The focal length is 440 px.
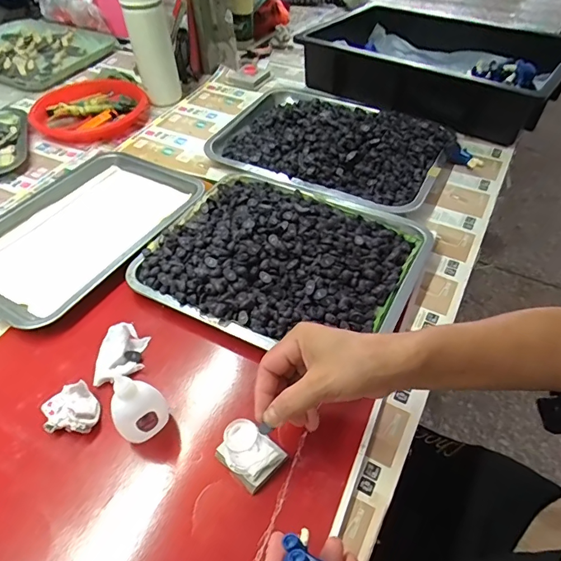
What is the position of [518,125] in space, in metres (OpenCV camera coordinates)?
(0.374, -0.244, 0.693)

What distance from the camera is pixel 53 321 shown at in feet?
1.611

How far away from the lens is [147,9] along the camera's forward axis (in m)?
0.725

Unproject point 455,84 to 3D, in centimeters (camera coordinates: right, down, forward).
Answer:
(26.6, -29.8, 67.4)

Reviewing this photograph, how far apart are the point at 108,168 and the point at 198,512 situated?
0.529 meters

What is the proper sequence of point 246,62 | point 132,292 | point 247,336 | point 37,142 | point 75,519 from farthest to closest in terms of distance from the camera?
point 246,62 > point 37,142 > point 132,292 > point 247,336 > point 75,519

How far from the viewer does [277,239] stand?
20.36 inches

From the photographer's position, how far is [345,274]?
1.653ft

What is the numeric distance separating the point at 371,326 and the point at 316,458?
0.156m

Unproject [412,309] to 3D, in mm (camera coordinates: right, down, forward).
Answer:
(152, 33, 500)

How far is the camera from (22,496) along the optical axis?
37.2cm

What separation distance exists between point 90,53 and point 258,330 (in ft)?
2.719

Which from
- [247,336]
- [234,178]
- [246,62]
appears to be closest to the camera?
[247,336]

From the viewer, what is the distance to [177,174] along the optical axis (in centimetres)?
67.2

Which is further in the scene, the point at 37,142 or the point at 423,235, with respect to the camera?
the point at 37,142

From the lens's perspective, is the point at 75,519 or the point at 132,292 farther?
the point at 132,292

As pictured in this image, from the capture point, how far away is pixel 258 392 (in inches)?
13.83

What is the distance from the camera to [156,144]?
75.3 centimetres

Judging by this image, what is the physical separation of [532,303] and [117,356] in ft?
4.525

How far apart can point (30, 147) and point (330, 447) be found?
0.696 metres

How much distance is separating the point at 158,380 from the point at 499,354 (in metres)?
0.322

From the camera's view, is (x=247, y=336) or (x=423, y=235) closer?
(x=247, y=336)

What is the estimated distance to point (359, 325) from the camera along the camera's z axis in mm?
472
